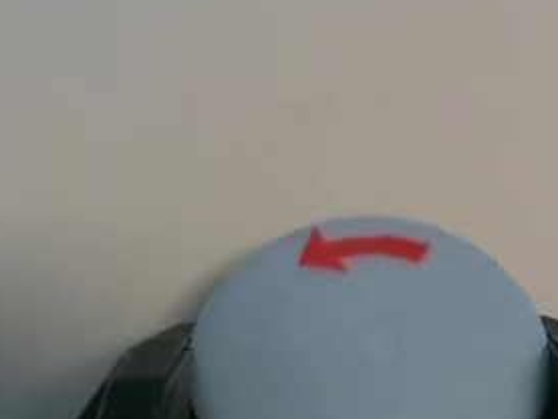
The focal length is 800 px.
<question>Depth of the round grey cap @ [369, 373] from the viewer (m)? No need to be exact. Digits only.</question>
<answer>0.11</answer>
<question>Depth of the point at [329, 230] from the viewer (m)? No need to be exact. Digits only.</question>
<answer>0.13</answer>
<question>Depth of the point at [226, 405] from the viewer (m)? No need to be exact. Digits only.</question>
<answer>0.11</answer>
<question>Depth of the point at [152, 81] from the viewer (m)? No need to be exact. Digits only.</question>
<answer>0.17</answer>
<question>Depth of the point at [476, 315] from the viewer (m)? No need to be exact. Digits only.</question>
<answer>0.11</answer>
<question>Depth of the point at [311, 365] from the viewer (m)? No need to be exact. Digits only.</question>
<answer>0.11</answer>
